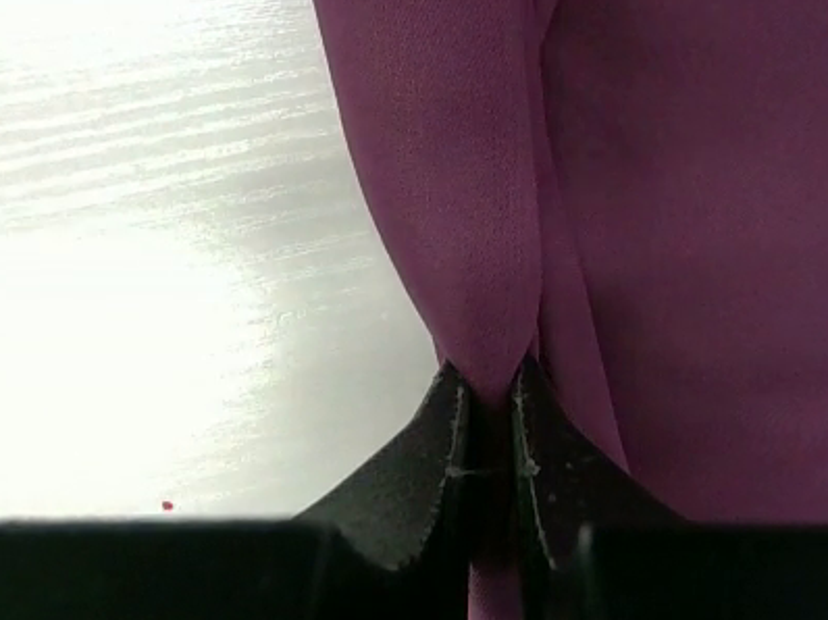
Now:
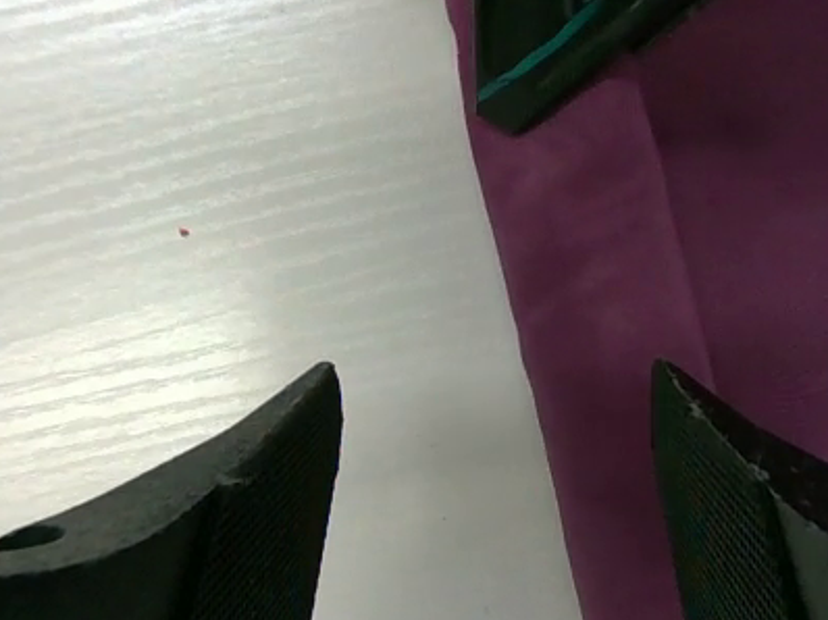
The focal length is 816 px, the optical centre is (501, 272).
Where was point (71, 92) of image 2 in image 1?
[32, 344]
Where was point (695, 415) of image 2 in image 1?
on the gripper
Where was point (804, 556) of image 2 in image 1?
on the gripper
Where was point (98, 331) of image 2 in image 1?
hidden
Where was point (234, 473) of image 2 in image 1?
on the gripper
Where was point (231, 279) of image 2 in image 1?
hidden
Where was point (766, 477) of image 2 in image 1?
on the gripper
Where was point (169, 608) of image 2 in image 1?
on the gripper
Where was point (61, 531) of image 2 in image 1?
on the gripper
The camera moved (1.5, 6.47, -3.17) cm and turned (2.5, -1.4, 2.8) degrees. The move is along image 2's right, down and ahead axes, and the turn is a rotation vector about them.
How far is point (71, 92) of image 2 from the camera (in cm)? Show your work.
Match in image 1: (32, 344)
Lens distortion: small
With the camera's turn undone = (32, 344) rotated by (-2.5, 1.4, -2.8) degrees = (61, 401)
Parallax in y = 401 − 92 = 309 px
Pixels from centre = 401 − 272 = 129 px
Depth = (focal length × move down − pixels from centre × move ahead) / parallax = (816 × 6.47 − 129 × (-3.17)) / 309 = (5279.52 − (-408.93)) / 309 = 5688.45 / 309 = 18.4 cm
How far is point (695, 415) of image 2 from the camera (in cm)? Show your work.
Match in image 1: it moves with the camera, so can't triangulate
Depth ≈ 11.7 cm
